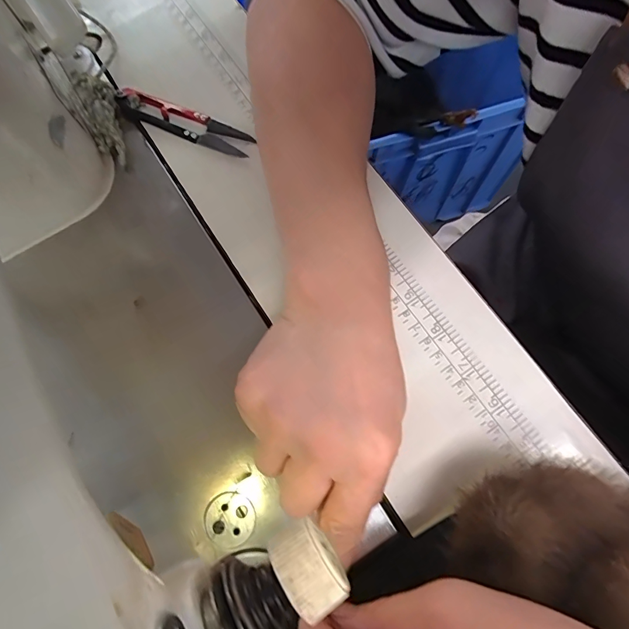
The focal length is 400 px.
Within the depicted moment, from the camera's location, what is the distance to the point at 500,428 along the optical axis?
0.727 ft

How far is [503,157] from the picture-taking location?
0.867 metres

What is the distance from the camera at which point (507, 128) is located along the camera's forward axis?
781mm

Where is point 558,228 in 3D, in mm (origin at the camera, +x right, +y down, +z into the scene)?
(149, -53, 243)

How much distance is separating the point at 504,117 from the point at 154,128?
695mm

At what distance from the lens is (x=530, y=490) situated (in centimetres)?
17.0

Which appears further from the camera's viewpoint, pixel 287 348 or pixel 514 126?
pixel 514 126

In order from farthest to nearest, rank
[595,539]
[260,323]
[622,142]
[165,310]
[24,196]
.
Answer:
[260,323] → [165,310] → [24,196] → [622,142] → [595,539]

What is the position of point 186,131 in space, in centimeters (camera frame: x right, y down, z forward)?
(-9.1, -13.0, 28.4)

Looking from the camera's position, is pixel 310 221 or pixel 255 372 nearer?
pixel 255 372

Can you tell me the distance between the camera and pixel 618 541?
156mm

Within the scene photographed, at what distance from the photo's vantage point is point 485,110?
2.300ft

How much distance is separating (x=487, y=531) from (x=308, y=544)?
112 millimetres

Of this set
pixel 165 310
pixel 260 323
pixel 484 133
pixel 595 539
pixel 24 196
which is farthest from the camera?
pixel 484 133

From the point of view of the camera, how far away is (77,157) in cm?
25.8

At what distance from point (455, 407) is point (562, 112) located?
168 mm

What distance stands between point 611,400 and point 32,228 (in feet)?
1.396

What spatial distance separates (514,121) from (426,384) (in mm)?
748

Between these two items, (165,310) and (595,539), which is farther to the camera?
(165,310)

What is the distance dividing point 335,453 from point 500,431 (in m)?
0.113

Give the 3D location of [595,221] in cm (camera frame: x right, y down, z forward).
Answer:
(15.1, -5.0, 21.5)

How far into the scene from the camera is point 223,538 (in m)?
0.211

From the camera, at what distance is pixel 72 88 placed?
0.996 ft
